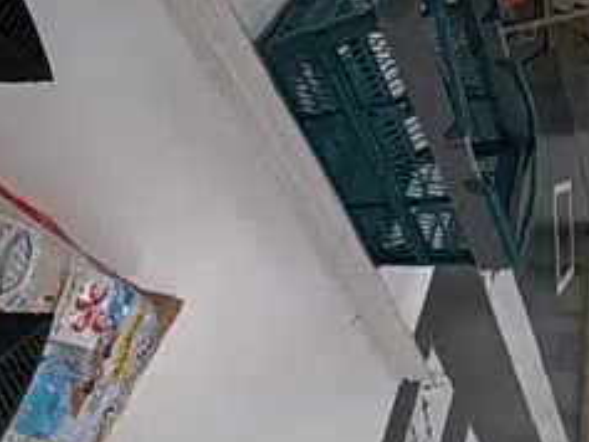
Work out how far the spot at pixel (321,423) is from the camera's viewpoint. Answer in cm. 54.3 cm
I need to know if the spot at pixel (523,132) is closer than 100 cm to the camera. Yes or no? yes
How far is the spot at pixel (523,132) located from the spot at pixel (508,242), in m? 0.187 m
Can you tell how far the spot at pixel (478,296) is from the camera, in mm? 3510 mm
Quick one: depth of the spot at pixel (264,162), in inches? 19.0 in
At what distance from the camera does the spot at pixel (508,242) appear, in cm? 52.7 cm
